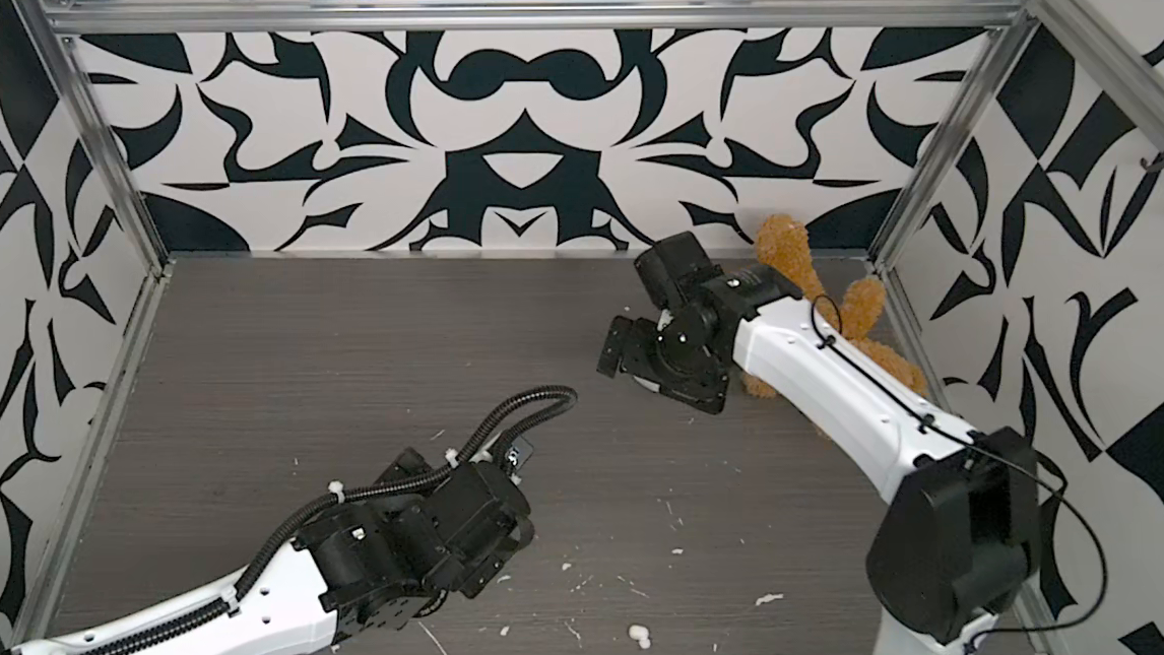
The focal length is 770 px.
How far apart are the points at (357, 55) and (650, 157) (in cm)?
45.2
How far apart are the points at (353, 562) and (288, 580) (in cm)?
4.4
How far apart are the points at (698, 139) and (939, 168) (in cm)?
35.4
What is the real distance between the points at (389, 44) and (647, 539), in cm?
71.2
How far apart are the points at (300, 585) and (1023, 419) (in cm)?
93.0
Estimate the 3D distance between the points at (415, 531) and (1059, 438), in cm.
80.7
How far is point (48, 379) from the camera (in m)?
1.00
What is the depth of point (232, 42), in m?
1.00
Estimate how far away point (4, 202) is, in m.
0.91
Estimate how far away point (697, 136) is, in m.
1.12
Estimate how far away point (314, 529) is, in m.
0.53
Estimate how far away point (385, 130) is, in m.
1.11
